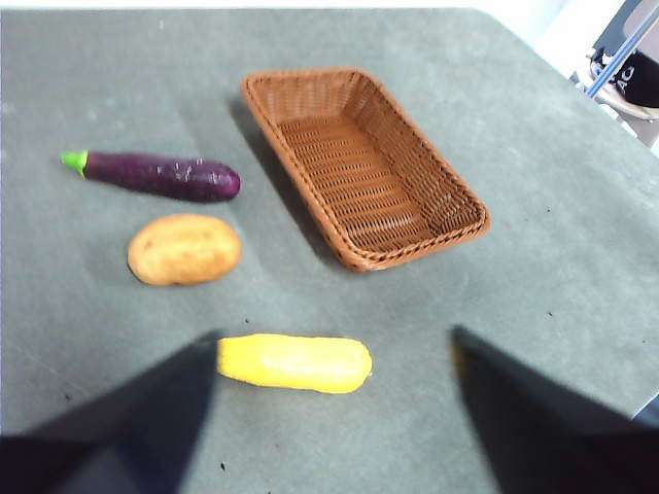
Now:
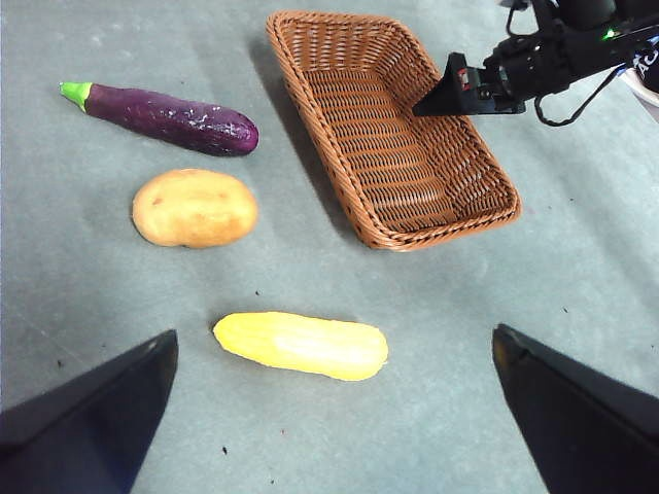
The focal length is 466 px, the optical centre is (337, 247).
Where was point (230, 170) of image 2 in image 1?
[216, 214]
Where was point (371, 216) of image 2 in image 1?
[344, 240]
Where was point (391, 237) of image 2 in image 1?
[365, 256]
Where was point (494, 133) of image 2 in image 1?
[466, 158]
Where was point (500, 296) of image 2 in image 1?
[484, 306]
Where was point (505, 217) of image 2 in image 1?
[474, 230]
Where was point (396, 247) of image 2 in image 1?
[371, 265]
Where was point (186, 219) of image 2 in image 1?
[175, 258]
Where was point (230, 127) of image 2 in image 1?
[212, 175]
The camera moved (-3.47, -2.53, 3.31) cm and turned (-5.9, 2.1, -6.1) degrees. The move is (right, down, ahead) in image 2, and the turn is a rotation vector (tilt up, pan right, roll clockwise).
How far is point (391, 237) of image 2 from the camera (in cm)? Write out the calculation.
Same point in image 1: (365, 256)
Lens distortion: small
Without the rotation = (365, 256) rotated by (5.9, -2.1, 6.1) degrees = (349, 210)
Shift in x = 349 - 391 = -42 px
Pixels from centre = 349 - 337 = 12 px
Depth = (focal length × move right - pixels from centre × move ahead) / shift = (466 × (-3.47) - 12 × 3.31) / (-42) = (-1617.02 - 39.72) / (-42) = -1656.74 / (-42) = 39.4 cm
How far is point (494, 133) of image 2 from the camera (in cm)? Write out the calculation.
Same point in image 1: (466, 158)
Lens distortion: small
Without the rotation = (466, 158) rotated by (5.9, -2.1, 6.1) degrees = (462, 122)
Shift in x = 462 - 494 = -32 px
Pixels from centre = 462 - 337 = 125 px
Depth = (focal length × move right - pixels from centre × move ahead) / shift = (466 × (-3.47) - 125 × 3.31) / (-32) = (-1617.02 - 413.75) / (-32) = -2030.77 / (-32) = 63.5 cm
